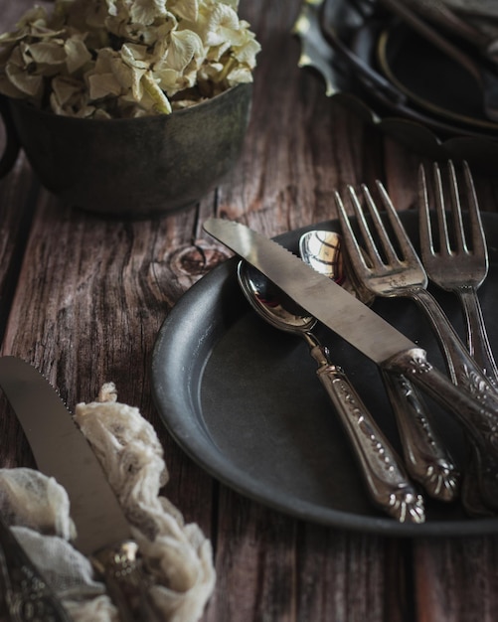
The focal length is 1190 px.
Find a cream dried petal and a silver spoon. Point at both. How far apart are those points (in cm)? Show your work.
Cream dried petal: pixel (184, 50), depth ≈ 55.2 cm
Silver spoon: pixel (343, 400), depth ≈ 46.8 cm
Offset across the image ≈ 17.1 cm
Depth offset = 55.2 - 46.8 = 8.4 cm
Total distance = √(offset across the image² + depth offset²) = √(17.1² + 8.4²) = 19.1 cm
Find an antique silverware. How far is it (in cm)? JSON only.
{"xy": [399, 392], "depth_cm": 46.3}
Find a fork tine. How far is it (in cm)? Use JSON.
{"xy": [474, 215], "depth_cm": 54.5}
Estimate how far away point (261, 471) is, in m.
0.46
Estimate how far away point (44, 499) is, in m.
0.44
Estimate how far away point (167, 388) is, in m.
0.47
